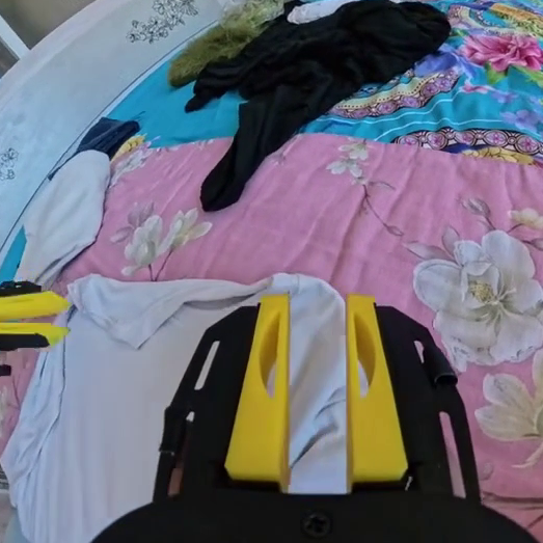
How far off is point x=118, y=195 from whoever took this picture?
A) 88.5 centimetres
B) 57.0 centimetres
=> B)
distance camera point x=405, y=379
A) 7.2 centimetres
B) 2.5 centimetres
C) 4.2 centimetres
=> A)
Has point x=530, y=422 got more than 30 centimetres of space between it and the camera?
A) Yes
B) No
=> B)
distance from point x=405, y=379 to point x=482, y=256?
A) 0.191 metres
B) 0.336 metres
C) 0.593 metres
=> A)
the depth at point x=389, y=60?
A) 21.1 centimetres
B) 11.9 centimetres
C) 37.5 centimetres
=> C)
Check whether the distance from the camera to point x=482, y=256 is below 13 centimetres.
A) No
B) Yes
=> A)
